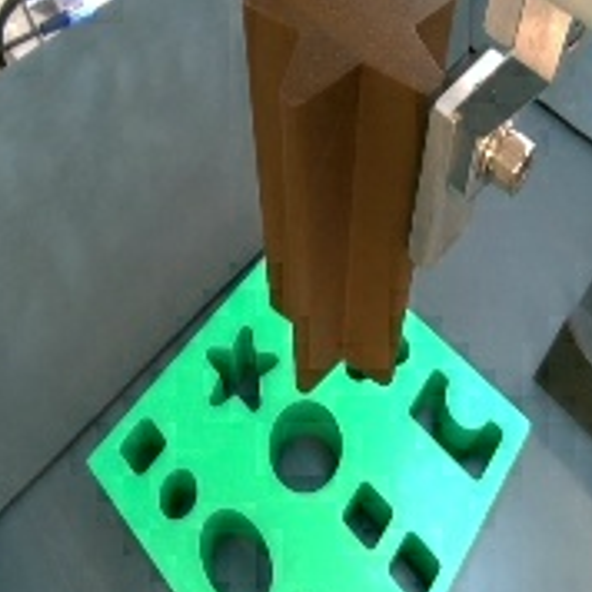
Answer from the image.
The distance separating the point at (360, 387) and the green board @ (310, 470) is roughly 6.6 cm.
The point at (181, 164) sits 46.0 cm from the camera.
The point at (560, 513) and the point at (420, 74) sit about 37.4 cm from each other.
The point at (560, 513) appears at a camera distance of 39.6 cm.
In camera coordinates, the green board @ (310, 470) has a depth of 41.4 cm.
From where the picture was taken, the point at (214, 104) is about 46.9 cm away.
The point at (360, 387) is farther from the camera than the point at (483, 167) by 28.6 cm.
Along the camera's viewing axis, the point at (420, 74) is 11.0 cm out.
